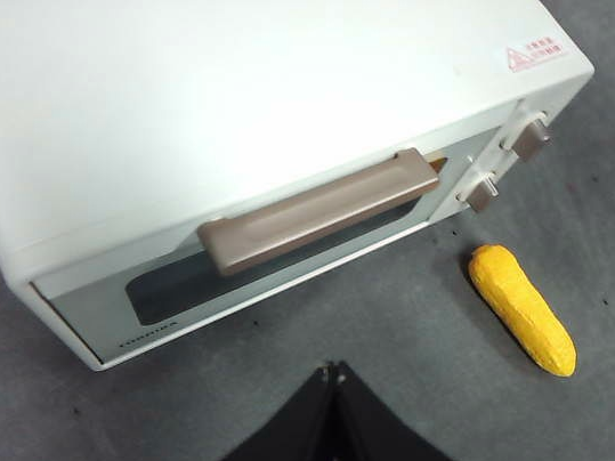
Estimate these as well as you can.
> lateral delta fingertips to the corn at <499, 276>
right 148 millimetres
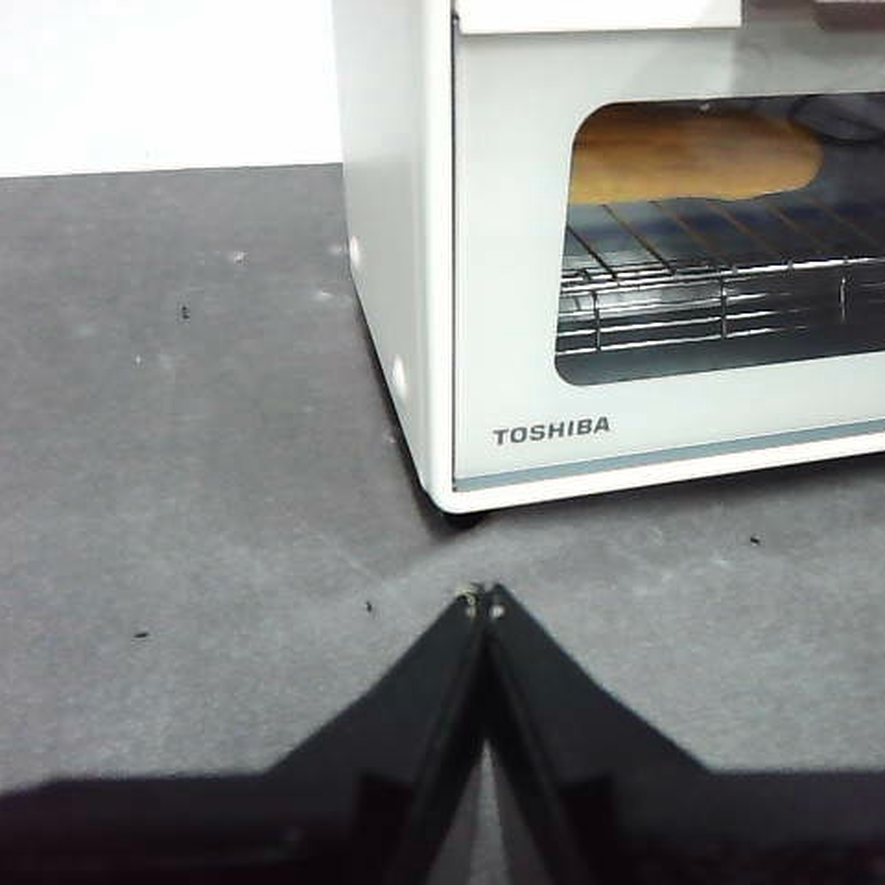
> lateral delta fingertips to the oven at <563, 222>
right 21 millimetres
